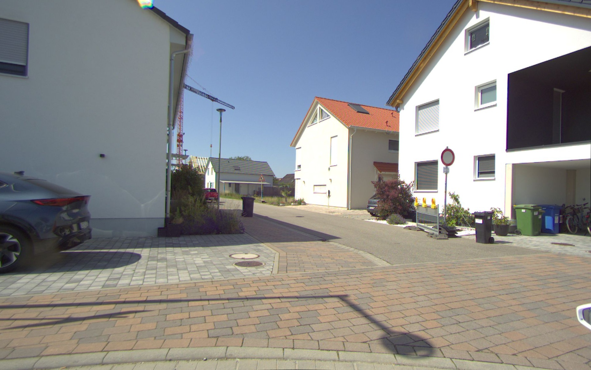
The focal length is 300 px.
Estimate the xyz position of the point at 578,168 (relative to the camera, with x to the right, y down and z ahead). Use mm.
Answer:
(12020, -775, 12986)

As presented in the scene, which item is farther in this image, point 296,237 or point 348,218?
point 348,218

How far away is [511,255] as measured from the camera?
679 cm

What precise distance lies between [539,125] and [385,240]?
915 centimetres

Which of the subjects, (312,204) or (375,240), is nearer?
(375,240)

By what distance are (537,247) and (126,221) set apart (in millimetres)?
11281

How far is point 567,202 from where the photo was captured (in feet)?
42.8

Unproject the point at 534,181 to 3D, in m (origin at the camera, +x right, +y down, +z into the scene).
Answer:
(9.80, -0.24, 12.56)

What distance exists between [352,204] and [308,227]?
10848mm

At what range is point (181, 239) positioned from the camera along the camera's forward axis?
8.22 meters

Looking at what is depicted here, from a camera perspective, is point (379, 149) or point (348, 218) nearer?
point (348, 218)

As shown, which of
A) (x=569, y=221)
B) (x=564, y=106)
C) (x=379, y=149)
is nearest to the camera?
(x=569, y=221)

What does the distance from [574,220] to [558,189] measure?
181 cm

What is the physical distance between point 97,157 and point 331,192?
1733cm

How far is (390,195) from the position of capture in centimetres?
1559

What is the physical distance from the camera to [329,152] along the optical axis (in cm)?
2426

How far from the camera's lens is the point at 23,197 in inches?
192

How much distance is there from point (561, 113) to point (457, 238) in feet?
29.3

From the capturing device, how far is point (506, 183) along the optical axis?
37.9 ft

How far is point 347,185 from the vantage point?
22.0 meters

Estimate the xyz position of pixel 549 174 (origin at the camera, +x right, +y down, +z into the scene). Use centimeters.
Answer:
(1073, -54, 1293)

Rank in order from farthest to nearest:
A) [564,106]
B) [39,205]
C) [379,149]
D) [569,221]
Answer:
[379,149] > [564,106] > [569,221] > [39,205]

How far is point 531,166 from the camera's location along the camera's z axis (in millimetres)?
12502
